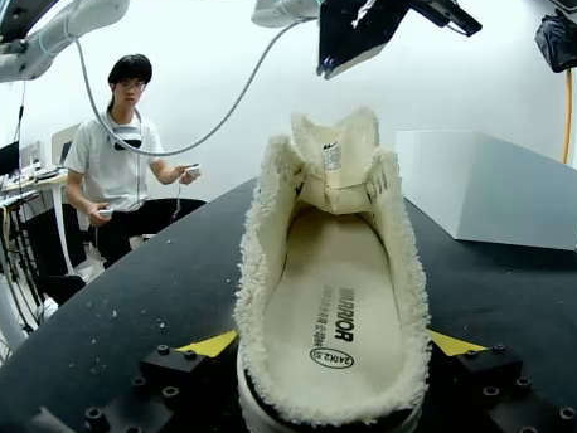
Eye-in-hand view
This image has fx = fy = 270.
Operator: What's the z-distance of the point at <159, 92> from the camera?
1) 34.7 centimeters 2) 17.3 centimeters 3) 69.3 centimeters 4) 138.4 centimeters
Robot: 4) 138.4 centimeters
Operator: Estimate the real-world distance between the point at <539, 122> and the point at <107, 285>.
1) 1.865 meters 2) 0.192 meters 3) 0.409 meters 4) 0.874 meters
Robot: 1) 1.865 meters
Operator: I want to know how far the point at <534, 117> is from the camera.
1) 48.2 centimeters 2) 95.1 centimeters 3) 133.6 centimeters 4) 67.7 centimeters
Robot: 2) 95.1 centimeters
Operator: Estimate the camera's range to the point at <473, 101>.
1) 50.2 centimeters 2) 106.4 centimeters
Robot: 2) 106.4 centimeters
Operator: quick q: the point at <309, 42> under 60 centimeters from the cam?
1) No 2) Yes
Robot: 1) No
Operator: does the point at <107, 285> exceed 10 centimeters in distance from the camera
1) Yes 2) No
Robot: 1) Yes
